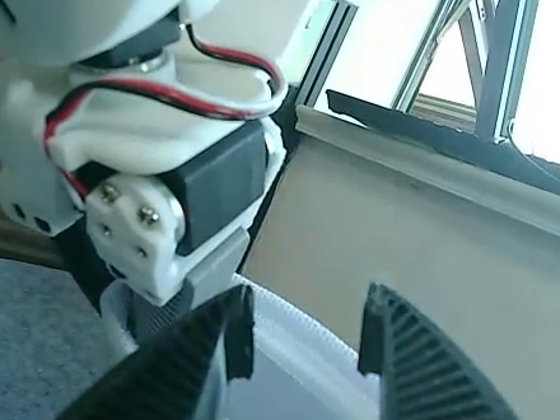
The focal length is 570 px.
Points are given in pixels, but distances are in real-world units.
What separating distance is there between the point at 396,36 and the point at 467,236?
0.286 m

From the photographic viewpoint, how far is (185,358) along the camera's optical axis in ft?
0.337

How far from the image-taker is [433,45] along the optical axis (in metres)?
0.693

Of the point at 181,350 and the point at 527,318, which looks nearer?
the point at 181,350

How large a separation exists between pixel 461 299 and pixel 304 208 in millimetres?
219

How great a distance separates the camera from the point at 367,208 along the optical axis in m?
0.602

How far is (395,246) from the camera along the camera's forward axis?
1.878 ft

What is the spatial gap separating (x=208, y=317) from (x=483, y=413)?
0.175 feet

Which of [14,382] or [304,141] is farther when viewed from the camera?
[304,141]

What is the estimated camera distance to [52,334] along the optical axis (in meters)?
0.502

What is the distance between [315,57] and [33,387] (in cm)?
44.2

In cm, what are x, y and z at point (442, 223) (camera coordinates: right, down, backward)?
(15.3, 1.3, -53.7)

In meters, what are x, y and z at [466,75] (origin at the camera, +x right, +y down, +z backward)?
(0.242, -0.174, -0.733)

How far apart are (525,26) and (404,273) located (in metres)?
0.381

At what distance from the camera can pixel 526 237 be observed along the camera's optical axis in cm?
47.8

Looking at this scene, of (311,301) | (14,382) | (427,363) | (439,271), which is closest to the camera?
(427,363)

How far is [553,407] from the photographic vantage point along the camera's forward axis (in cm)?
44.9

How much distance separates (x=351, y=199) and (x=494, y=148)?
0.584ft

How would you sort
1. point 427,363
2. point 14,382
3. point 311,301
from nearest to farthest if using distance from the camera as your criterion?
point 427,363 → point 14,382 → point 311,301

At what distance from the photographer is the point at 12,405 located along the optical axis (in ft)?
1.265

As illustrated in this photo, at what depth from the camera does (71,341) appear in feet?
1.650

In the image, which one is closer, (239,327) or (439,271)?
(239,327)

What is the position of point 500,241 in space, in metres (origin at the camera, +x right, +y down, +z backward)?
(0.192, 0.027, -0.494)
